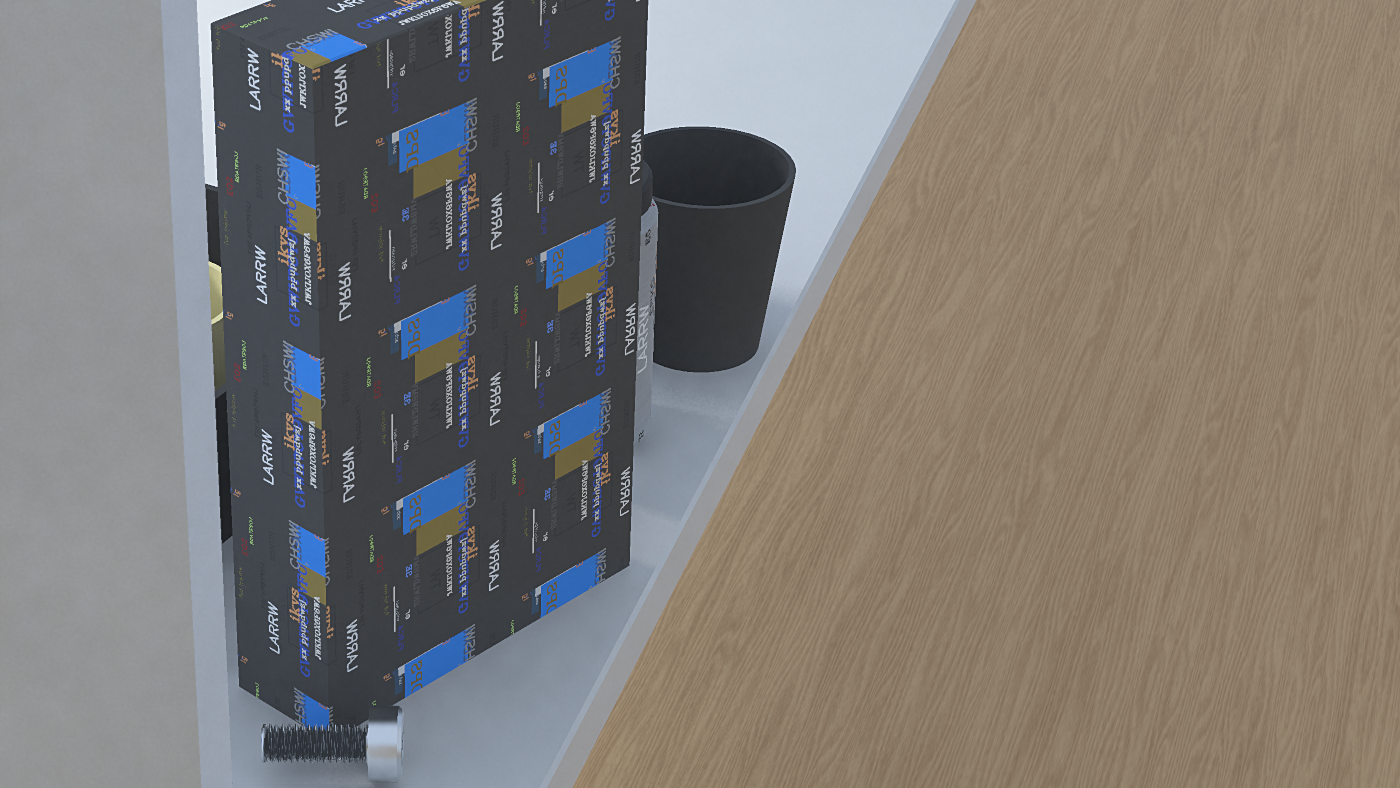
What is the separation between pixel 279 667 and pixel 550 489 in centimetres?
13.8

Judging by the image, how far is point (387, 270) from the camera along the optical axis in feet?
3.956

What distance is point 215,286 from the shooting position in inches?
57.54

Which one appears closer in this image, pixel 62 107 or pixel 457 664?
pixel 62 107

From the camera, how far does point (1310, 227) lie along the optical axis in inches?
119.36

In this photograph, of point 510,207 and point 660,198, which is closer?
point 510,207

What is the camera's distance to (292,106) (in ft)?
3.771

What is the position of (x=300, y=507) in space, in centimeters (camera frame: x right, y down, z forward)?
(-15.6, 4.4, 123.9)

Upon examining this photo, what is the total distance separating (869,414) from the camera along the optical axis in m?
2.700

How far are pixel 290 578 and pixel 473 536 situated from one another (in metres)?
0.085

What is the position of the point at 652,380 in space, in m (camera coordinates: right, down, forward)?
(-0.023, -0.007, 1.547)

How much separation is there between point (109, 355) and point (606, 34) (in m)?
0.497

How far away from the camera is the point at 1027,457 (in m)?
2.650

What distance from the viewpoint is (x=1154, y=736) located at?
232.2 cm

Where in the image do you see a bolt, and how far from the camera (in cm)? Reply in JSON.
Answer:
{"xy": [342, 744], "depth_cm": 125.6}

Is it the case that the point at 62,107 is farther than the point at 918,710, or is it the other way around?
the point at 918,710

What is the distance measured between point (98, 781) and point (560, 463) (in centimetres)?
49.4

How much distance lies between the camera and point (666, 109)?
1.810 m
